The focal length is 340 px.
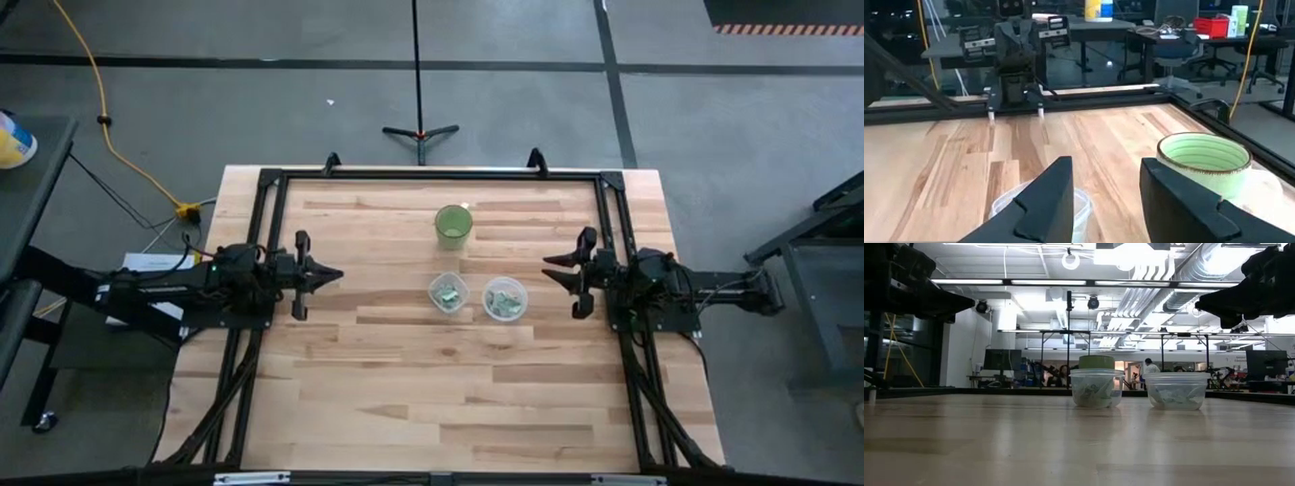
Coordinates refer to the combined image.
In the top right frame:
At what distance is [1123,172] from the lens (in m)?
0.505

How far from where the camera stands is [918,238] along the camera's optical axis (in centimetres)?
36.8

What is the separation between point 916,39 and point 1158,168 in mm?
3791

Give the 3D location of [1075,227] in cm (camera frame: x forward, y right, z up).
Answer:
(30.8, -0.3, -9.6)

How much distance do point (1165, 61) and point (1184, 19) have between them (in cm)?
41.0

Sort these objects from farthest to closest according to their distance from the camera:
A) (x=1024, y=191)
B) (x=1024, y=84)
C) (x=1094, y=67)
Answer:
(x=1094, y=67)
(x=1024, y=84)
(x=1024, y=191)

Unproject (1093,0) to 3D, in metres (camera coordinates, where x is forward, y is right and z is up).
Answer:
(1.315, 0.055, 0.475)

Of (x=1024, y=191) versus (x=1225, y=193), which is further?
(x=1225, y=193)

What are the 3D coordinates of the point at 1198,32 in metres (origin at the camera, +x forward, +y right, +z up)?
(2.784, 0.984, 0.735)

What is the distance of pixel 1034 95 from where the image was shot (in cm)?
78.0

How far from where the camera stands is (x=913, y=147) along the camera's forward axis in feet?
1.946

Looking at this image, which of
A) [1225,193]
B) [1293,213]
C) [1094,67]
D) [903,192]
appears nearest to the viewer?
[1225,193]

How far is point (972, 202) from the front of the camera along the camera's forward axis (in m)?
0.435

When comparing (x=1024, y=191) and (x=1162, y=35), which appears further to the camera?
(x=1162, y=35)

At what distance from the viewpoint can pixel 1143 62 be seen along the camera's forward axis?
121.07 inches

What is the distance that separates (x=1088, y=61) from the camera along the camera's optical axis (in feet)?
13.011

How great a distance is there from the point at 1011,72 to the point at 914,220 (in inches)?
16.10

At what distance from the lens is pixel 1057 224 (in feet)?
0.240

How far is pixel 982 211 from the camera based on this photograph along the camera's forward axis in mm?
416

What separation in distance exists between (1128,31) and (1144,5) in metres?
2.797

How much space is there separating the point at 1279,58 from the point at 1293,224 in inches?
162.54

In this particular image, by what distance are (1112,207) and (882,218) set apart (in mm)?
276

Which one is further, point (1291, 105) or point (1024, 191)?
point (1291, 105)
